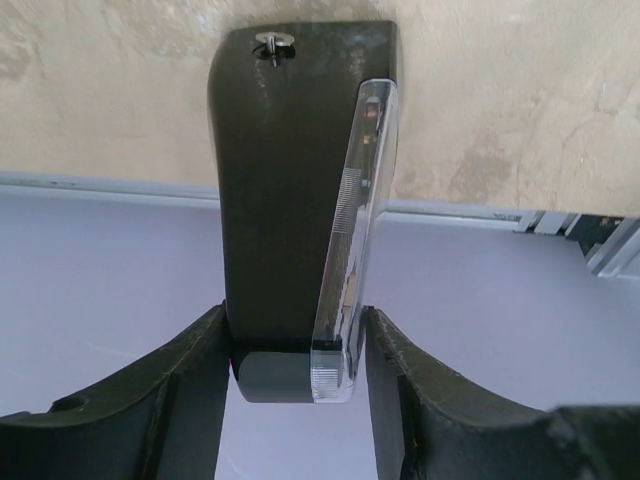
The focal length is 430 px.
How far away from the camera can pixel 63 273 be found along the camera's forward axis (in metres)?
0.354

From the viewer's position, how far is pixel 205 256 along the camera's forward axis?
37.5 cm

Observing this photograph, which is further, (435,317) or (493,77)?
(435,317)

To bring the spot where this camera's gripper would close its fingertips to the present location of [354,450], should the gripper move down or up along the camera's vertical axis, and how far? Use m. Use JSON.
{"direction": "down", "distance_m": 0.114}

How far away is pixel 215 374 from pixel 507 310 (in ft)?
1.030

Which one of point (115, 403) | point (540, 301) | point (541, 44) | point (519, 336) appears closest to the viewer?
point (115, 403)

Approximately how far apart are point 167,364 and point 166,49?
0.237m

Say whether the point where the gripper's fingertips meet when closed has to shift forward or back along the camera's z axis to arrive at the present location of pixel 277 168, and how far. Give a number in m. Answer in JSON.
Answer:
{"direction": "forward", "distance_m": 0.025}

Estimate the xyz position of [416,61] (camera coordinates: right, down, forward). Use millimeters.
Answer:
(60, -111, 267)

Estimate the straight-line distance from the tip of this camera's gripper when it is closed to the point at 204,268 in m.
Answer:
0.238

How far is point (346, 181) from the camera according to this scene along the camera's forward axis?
0.539 feet

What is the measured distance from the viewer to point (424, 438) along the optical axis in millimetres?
64

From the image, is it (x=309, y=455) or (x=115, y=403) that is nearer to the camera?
(x=115, y=403)

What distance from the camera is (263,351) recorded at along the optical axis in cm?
13.1

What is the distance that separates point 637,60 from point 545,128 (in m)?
0.062

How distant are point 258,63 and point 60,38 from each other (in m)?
0.138

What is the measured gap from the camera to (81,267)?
1.180 ft

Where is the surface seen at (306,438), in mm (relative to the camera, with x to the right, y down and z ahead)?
(-9, 132, 284)

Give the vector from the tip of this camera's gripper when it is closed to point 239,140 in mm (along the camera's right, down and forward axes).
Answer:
(-28, -69, 39)

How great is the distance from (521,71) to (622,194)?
0.152m

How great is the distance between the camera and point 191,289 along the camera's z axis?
1.159 feet

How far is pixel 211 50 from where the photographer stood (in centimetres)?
26.6

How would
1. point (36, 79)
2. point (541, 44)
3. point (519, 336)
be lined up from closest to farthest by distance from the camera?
1. point (541, 44)
2. point (36, 79)
3. point (519, 336)

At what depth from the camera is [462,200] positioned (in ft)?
1.159

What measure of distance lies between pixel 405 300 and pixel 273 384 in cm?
24.4

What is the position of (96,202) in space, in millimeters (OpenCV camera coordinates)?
(-206, -34, 395)
